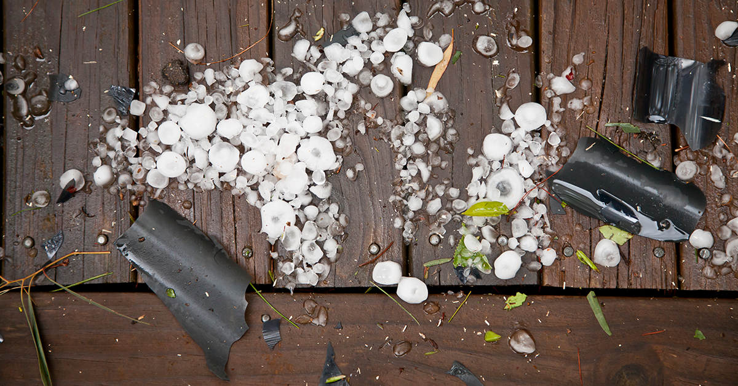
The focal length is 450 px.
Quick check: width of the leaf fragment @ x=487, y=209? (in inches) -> approximately 0.6 in
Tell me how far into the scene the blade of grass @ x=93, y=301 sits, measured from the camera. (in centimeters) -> approximately 48.6 cm
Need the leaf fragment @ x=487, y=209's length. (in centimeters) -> approximately 4.9 cm
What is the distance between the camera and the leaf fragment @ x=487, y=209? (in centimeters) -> approximately 47.7 cm
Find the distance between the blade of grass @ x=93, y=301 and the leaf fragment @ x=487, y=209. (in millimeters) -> approximately 430 mm
